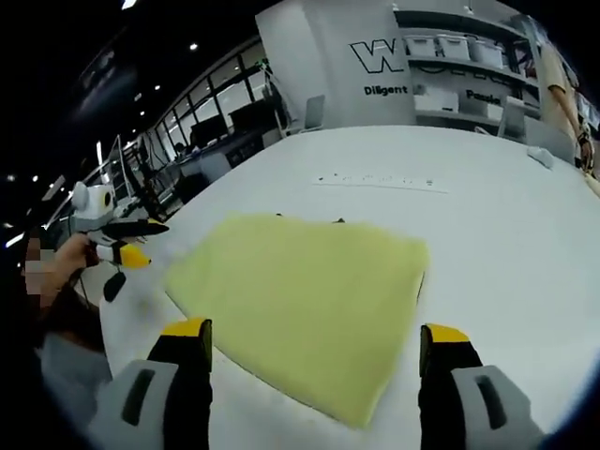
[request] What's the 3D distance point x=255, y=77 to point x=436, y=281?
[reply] 393.4 centimeters
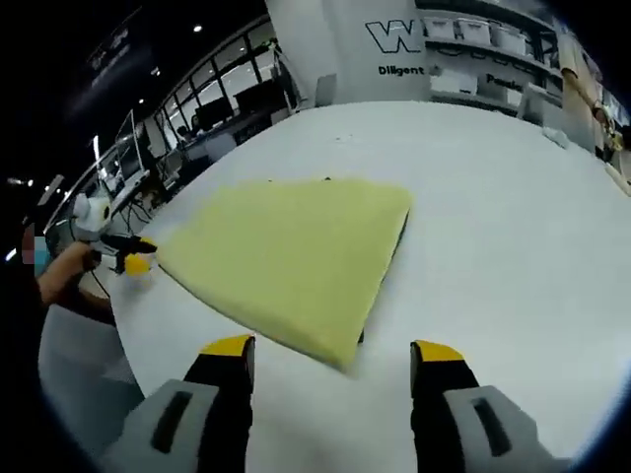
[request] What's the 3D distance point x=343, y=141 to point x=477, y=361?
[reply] 46.8 centimeters
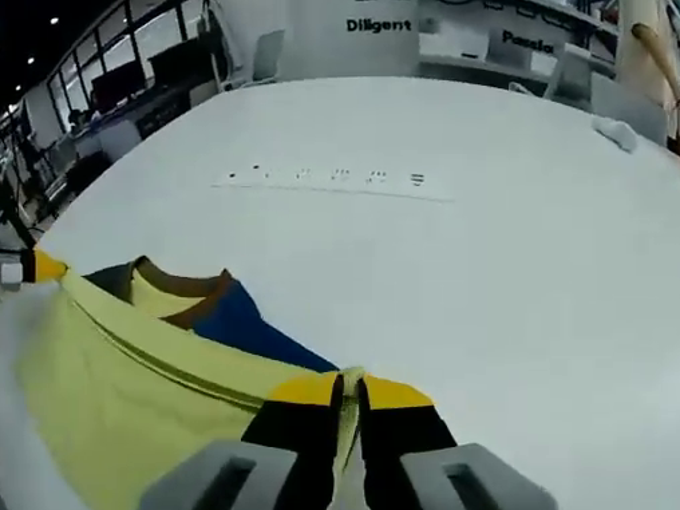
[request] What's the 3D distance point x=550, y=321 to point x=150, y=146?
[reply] 77.8 centimeters
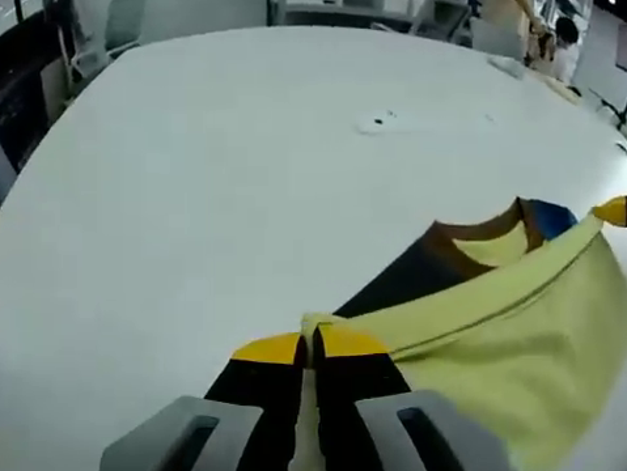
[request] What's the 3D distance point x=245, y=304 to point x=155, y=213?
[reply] 10.7 centimeters
